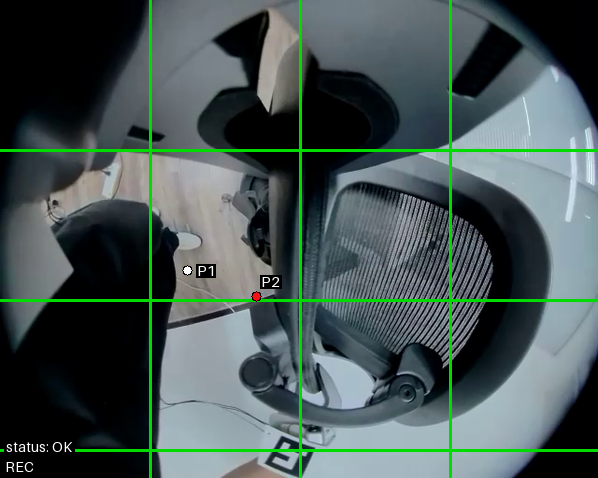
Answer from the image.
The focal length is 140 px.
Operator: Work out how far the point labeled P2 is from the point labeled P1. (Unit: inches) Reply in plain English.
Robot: The real-world distance between the point labeled P2 and the point labeled P1 is approximately 26.3 inches.
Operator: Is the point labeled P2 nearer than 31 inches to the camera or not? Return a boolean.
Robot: false
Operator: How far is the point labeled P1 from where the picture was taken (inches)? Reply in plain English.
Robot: From the lens, the point labeled P1 is about 35.8 inches away.
